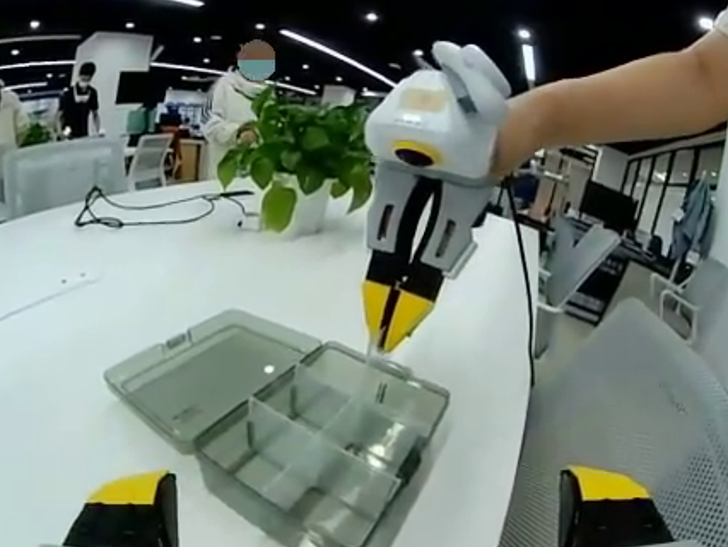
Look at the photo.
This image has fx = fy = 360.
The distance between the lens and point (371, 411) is 29.2 cm.
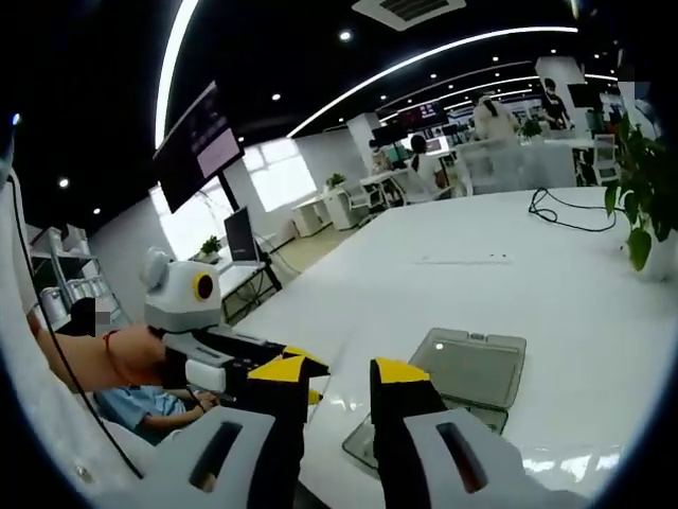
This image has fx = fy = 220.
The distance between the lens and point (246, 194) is 468.7 cm.
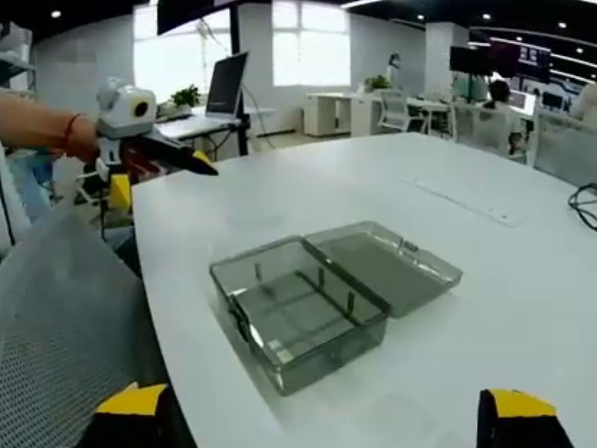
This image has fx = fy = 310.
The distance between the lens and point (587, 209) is 52.3 cm.
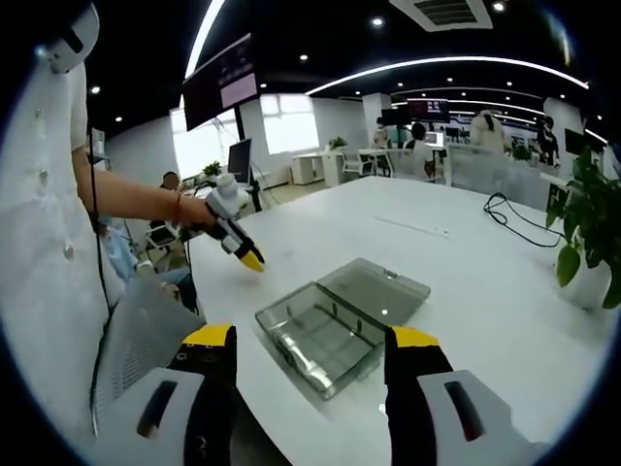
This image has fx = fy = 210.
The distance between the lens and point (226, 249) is 36.5 cm.
